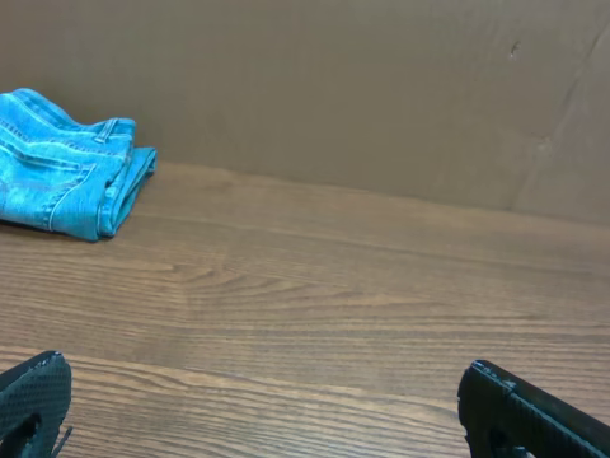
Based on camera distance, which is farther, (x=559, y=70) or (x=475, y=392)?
(x=559, y=70)

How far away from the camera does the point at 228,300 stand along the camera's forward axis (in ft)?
1.189

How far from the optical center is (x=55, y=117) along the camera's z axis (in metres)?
0.498

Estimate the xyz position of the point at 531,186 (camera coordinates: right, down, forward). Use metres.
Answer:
(0.337, -0.064, 0.645)

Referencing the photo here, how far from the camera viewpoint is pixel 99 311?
0.321 meters

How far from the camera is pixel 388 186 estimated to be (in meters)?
0.635

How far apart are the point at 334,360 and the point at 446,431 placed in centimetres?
9.0

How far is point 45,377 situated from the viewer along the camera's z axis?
0.265ft

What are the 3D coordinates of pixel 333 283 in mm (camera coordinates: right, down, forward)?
(27, 54, 417)

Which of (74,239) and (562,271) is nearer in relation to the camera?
(74,239)

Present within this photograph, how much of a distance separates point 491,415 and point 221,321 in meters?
0.278

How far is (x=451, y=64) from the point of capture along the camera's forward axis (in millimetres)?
546

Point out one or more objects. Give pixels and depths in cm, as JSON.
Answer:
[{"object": "cardboard wall", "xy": [370, 88], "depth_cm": 55.6}]

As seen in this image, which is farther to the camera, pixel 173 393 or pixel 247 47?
pixel 247 47

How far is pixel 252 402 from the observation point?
0.917ft

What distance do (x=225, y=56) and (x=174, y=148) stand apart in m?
0.151

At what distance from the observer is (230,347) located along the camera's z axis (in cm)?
31.7

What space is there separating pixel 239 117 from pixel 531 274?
419mm
